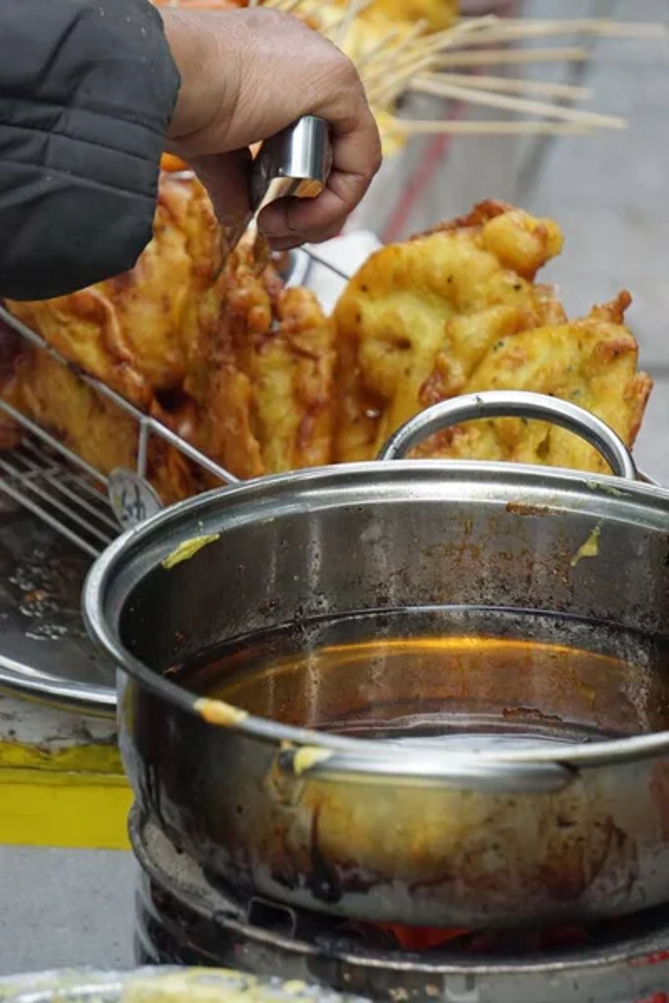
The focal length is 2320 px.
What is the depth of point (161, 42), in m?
0.87
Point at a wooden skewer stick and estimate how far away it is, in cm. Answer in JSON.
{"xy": [517, 104], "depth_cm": 159.3}
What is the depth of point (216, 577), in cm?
83.9
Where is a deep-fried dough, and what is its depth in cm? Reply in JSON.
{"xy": [435, 316], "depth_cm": 110.6}
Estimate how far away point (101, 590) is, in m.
0.76
